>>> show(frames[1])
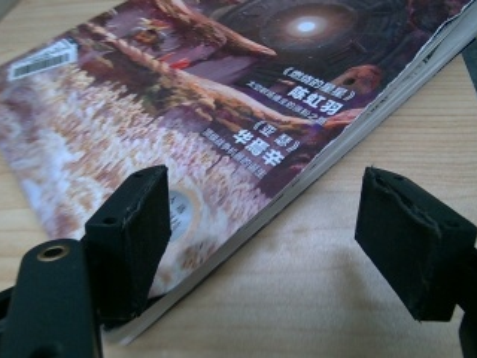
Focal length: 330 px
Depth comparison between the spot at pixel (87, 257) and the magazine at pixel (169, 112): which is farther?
The magazine at pixel (169, 112).

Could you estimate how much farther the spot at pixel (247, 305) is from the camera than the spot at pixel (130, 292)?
1.5 inches.

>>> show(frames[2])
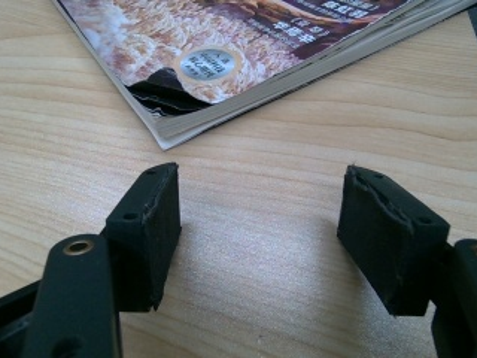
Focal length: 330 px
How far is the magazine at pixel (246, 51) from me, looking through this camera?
5.6 inches.

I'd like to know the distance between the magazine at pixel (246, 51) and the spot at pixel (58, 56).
3.8 inches.

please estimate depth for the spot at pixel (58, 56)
6.3 inches.

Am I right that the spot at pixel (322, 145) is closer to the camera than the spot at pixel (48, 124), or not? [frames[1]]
Yep.

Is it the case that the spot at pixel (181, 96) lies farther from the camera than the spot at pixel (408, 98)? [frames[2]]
Nope.

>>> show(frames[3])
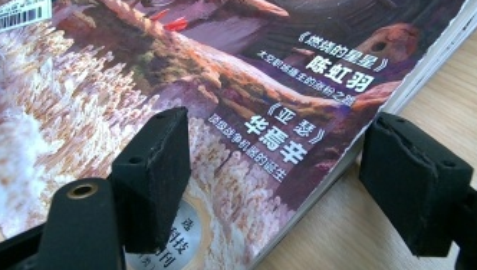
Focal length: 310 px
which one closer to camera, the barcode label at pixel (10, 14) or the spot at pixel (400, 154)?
The spot at pixel (400, 154).

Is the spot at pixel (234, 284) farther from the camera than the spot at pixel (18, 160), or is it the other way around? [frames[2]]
The spot at pixel (18, 160).

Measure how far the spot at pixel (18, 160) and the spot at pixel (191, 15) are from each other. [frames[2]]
4.2 inches.

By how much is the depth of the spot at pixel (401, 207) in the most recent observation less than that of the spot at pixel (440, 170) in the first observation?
2.1 inches.

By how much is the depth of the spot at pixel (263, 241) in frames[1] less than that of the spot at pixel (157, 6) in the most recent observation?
1.3 inches.

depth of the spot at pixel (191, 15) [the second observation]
6.5 inches.

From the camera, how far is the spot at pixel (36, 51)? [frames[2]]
6.4 inches.

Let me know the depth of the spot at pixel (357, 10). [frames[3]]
4.7 inches.

